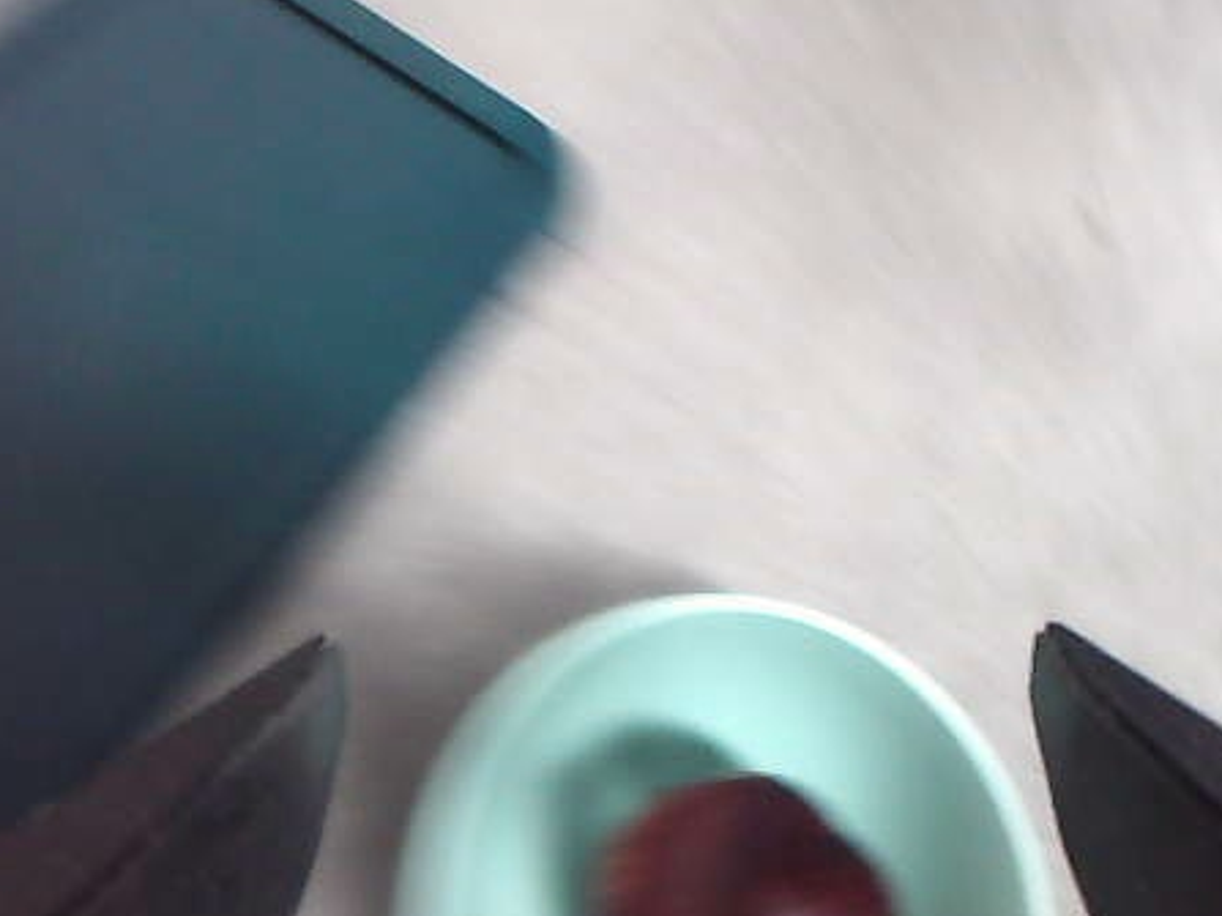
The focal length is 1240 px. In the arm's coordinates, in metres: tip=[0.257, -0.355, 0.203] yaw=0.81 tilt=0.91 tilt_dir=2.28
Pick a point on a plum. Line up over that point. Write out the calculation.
Plum: pixel (753, 903)
Spot straight below the gripper: (609, 897)
Gap right in the image ≈ 0.025 m
Gap up in the image ≈ -0.003 m
Image right, in the arm's axes = (cos(yaw), sin(yaw)) = (cos(0.81), sin(0.81)) = (0.689, 0.724)
Image up, in the arm's axes = (-sin(yaw), cos(yaw)) = (-0.724, 0.689)
Move = gap right × image right + gap up × image up = 0.025 × (0.689, 0.724) + (-0.003) × (-0.724, 0.689) = (0.019, 0.016) m
Target = tip + move = (0.257, -0.355) + (0.019, 0.016) = (0.276, -0.339) m
Length of the move = √(0.019² + 0.016²) = 0.025 m
Lined up already (within 0.02 m)? 0.025 ≥ 0.02, so no
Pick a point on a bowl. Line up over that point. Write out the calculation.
Bowl: pixel (512, 807)
Spot straight below the gripper: (609, 897)
Gap right in the image ≈ -0.022 m
Gap up in the image ≈ 0.023 m
Image right, in the arm's axes = (cos(yaw), sin(yaw)) = (cos(0.81), sin(0.81)) = (0.689, 0.724)
Image up, in the arm's axes = (-sin(yaw), cos(yaw)) = (-0.724, 0.689)
Move = gap right × image right + gap up × image up = -0.022 × (0.689, 0.724) + 0.023 × (-0.724, 0.689) = (-0.032, 0.000) m
Target = tip + move = (0.257, -0.355) + (-0.032, 0.000) = (0.225, -0.355) m
Length of the move = √((-0.032)² + 0.000²) = 0.032 m
Lined up already (within 0.02 m)? 0.032 ≥ 0.02, so no
